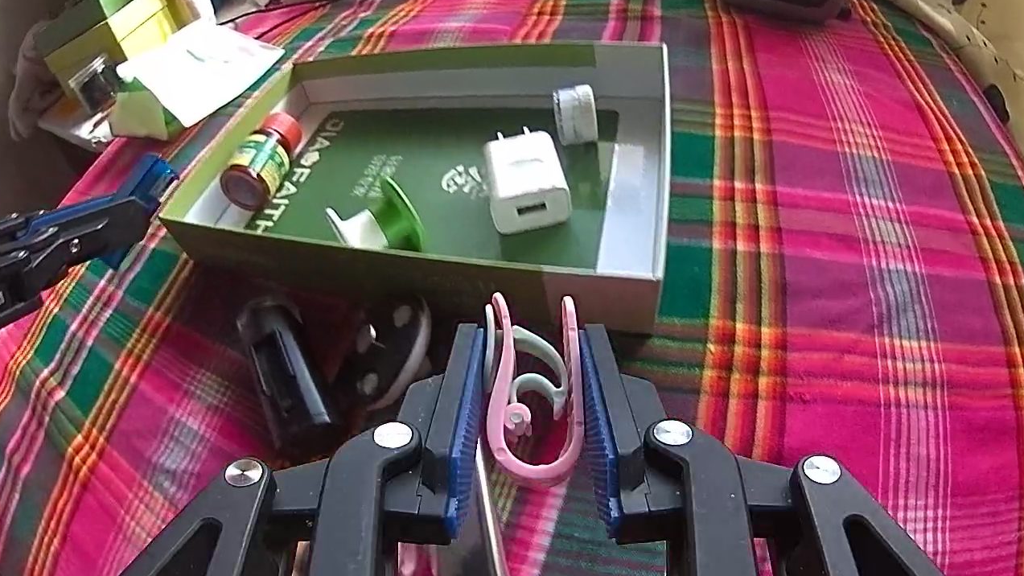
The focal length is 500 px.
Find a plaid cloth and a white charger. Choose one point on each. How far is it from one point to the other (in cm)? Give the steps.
Plaid cloth: pixel (870, 294), depth ≈ 16.4 cm
White charger: pixel (526, 181), depth ≈ 20.2 cm
Gap in the image plane ≈ 14.7 cm
Depth gap = 20.2 - 16.4 = 3.8 cm
Distance = √(gap in the image plane² + depth gap²) = √(14.7² + 3.8²) = 15.2 cm
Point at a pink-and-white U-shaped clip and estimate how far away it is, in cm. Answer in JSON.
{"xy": [503, 410], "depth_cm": 10.7}
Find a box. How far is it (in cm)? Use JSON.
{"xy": [606, 257], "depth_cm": 19.7}
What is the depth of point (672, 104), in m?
0.26
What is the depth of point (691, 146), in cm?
23.7
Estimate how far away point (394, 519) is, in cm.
6.5
